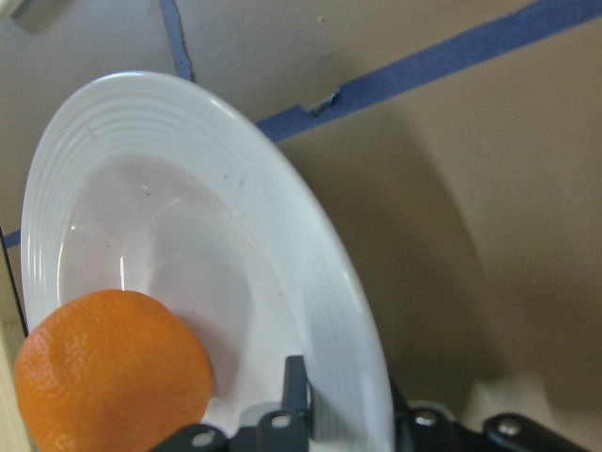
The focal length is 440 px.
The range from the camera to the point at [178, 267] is 0.197m.
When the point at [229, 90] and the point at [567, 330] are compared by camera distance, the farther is the point at [229, 90].
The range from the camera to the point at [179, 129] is 0.143m.
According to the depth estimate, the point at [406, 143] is 0.138m from the camera.
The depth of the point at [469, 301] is 0.134m.
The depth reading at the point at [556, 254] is 0.120m.
